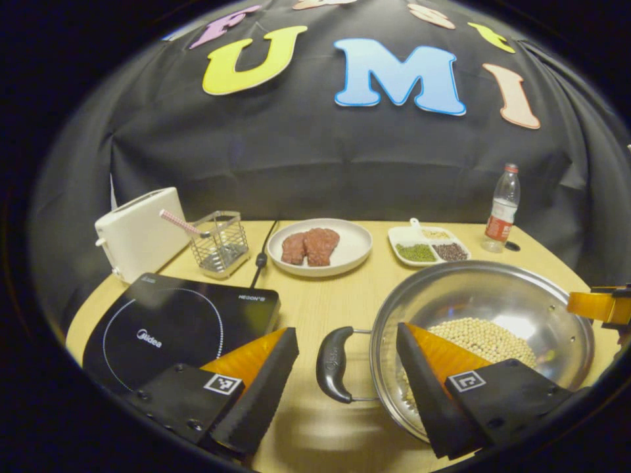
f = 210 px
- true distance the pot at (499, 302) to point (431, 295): 11.9 cm
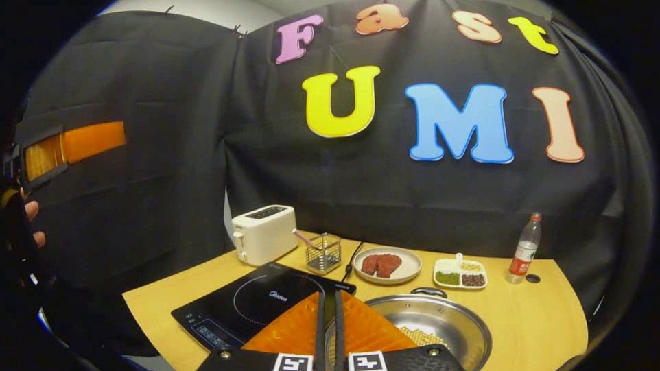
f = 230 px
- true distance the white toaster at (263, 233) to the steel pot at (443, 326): 54.4 cm
